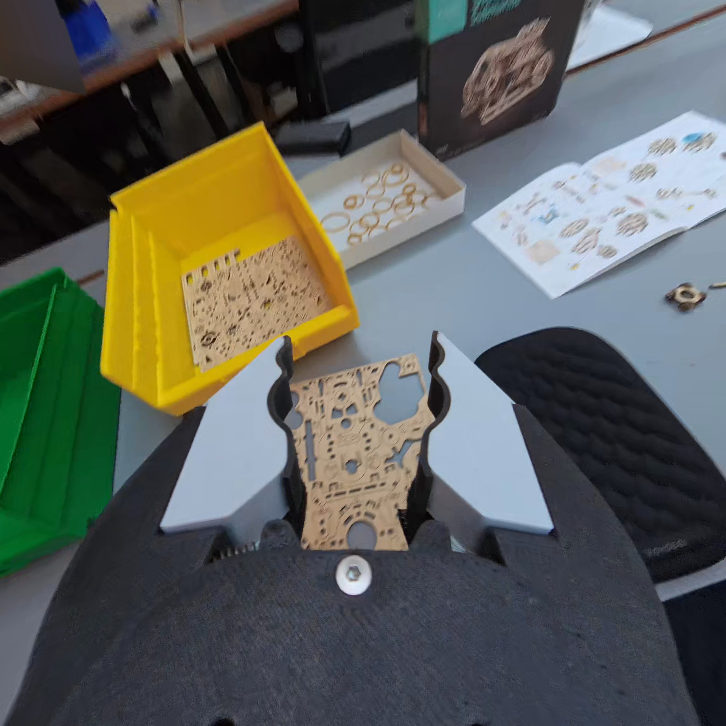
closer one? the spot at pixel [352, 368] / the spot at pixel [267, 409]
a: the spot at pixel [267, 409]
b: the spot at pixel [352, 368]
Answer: a
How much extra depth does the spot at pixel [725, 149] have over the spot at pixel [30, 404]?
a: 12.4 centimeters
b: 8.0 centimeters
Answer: b
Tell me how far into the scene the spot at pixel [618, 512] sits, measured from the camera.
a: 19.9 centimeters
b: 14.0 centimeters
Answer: a
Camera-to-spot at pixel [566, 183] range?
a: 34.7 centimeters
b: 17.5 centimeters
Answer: a
